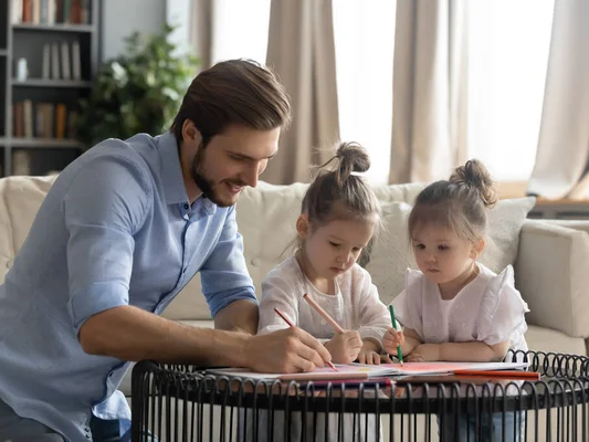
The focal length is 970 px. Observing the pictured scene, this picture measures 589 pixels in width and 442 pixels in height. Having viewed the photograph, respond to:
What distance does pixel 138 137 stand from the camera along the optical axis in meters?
1.79

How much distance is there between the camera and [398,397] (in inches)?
48.8

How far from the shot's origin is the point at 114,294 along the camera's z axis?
1483mm

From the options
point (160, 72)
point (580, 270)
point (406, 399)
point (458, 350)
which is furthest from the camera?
point (160, 72)

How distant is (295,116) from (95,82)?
63.8 inches

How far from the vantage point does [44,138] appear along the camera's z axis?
20.1ft

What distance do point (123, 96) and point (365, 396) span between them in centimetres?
472

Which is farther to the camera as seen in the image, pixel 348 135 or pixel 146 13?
pixel 146 13

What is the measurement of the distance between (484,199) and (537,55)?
2.97 m

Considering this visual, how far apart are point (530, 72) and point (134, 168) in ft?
11.0

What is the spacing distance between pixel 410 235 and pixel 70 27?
188 inches

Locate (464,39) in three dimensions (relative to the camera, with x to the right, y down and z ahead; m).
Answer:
(0.83, -0.89, 4.71)

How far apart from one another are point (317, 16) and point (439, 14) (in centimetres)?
72

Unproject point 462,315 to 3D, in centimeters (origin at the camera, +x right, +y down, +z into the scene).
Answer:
(31, 17, 176)

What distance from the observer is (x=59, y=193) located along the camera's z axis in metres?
1.67

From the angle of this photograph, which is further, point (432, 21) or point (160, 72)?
point (160, 72)

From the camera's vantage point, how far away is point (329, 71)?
508cm

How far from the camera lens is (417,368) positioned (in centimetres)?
149

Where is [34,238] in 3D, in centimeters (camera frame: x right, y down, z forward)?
(-45, 3, 170)

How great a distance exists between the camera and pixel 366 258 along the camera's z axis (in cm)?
297

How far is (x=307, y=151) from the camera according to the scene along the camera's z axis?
5054mm

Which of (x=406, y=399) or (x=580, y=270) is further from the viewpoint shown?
(x=580, y=270)

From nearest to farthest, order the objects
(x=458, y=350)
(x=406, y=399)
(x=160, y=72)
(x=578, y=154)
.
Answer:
(x=406, y=399)
(x=458, y=350)
(x=578, y=154)
(x=160, y=72)
